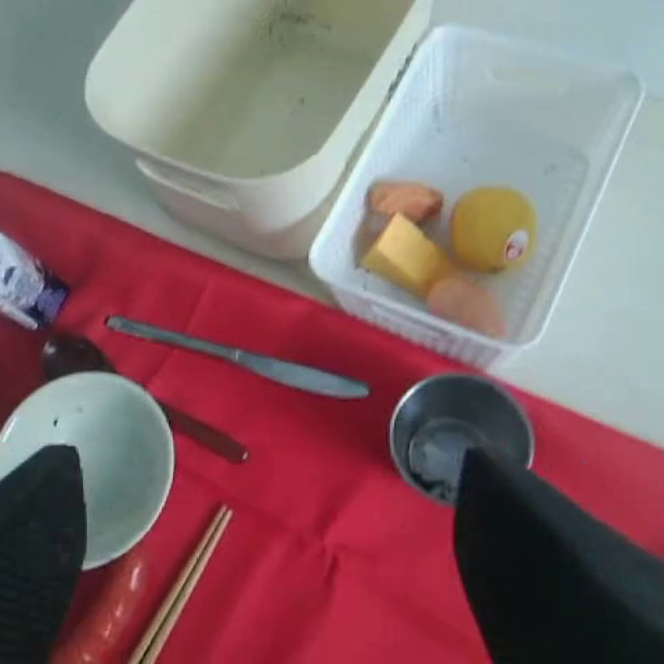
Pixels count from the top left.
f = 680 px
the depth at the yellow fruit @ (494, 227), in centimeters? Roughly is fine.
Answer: About 45 cm
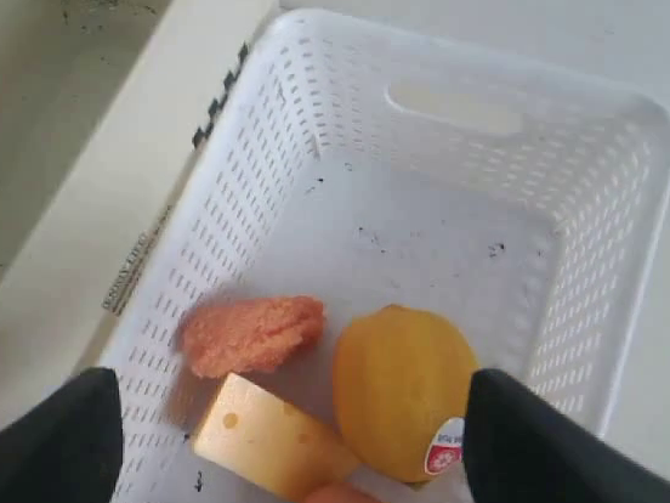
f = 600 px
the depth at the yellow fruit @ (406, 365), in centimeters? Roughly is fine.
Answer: About 21 cm
